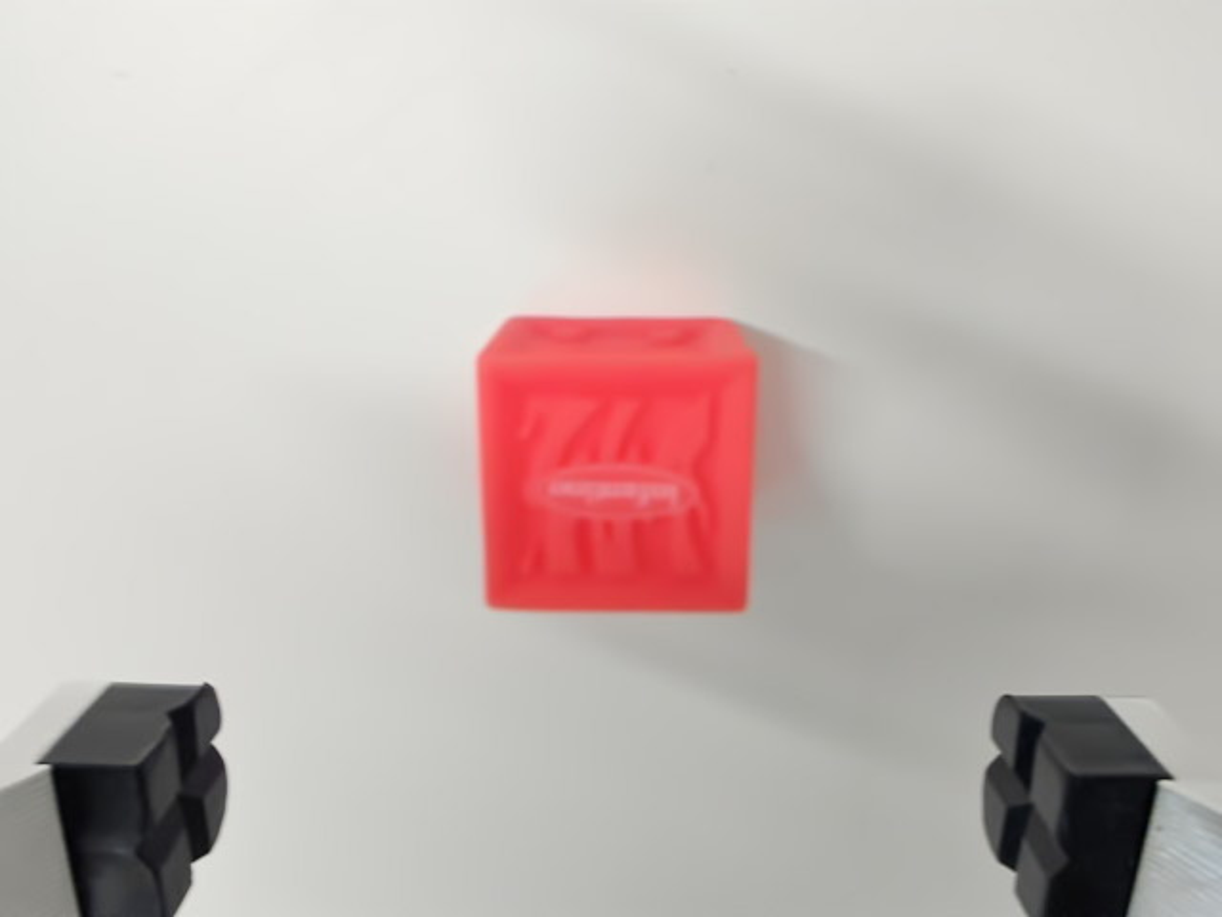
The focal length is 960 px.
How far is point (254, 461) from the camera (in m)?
0.240
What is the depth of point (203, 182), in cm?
22.2
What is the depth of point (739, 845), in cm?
27.1
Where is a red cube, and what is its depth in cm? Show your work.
Pixel: (617, 421)
Endpoints: (484, 462), (752, 465)
Span in pixels = √((752 − 484)² + (465 − 462)²) = 268 px
Actual span ≈ 5.2 cm
Distance = focal length × actual span ÷ span in pixels = 960 × 5.2 ÷ 268 = 18.6 cm
